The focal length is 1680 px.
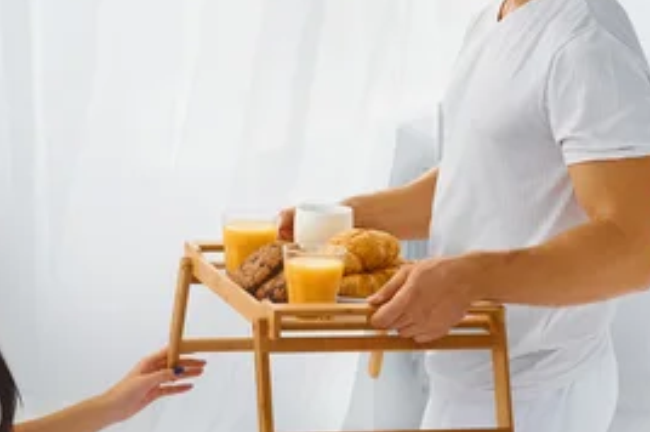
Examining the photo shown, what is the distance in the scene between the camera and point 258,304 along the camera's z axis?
1.87m

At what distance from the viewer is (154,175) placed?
266cm

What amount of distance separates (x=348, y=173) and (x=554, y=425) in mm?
1031

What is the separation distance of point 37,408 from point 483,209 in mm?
806

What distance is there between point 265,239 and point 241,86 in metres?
0.72

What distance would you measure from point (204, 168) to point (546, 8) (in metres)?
0.83

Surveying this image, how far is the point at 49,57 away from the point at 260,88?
48 centimetres

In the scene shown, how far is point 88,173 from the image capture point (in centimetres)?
254

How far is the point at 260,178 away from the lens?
2.85 meters

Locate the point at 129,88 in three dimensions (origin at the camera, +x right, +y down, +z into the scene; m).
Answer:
(-0.30, -0.20, 2.58)

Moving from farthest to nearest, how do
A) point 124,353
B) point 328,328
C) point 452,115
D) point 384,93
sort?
1. point 384,93
2. point 124,353
3. point 452,115
4. point 328,328

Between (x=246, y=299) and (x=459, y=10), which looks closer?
(x=246, y=299)

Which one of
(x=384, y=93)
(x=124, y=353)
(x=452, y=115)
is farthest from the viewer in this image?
(x=384, y=93)

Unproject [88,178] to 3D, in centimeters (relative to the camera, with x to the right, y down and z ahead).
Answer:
(-36, -6, 254)

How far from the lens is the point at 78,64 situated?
248 centimetres

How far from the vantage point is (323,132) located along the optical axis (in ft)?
10.1

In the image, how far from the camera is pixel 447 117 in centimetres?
225

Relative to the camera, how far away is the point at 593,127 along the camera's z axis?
1992 mm

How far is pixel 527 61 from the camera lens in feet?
6.82

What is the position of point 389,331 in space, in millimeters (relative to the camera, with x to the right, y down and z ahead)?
(71, 128, 1871)

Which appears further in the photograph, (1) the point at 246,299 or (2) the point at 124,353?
(2) the point at 124,353

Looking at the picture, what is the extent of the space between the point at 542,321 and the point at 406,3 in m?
1.32
